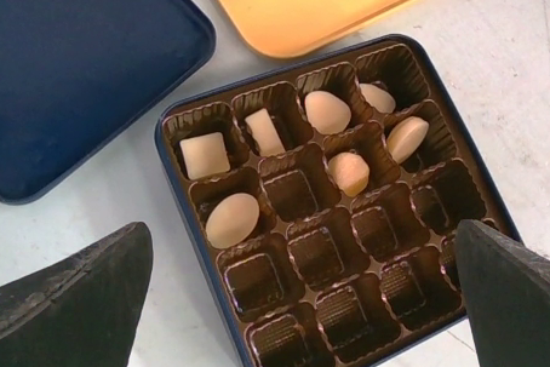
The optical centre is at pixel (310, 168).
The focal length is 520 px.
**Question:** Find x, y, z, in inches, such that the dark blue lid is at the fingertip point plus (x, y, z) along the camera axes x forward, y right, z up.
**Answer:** (8.1, -7.7, 4.3)

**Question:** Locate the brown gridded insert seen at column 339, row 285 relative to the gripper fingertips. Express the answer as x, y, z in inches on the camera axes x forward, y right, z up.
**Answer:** (6.7, 0.8, -2.1)

